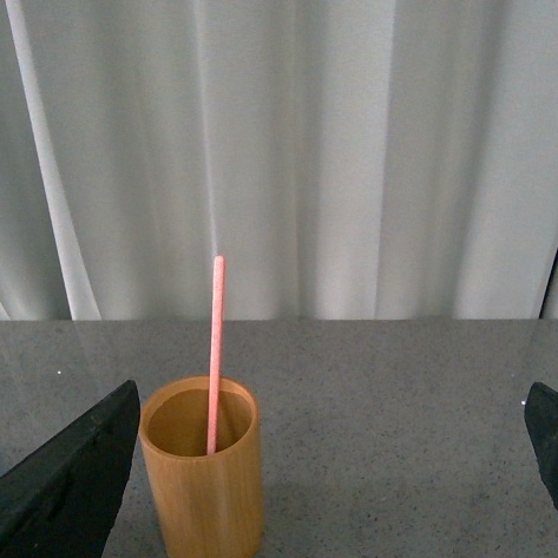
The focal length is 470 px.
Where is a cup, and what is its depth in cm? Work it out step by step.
Location: (207, 496)
Opposite edges: (148, 474), (260, 469)
Span in the image = √((260 - 148)² + (474 - 469)²) = 112 px
True span ≈ 7.5 cm
Depth = focal length · true span / span in the image = 470 · 7.5 / 112 = 31.5 cm
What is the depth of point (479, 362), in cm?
56.3
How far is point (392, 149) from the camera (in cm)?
52.7
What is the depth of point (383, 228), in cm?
57.9
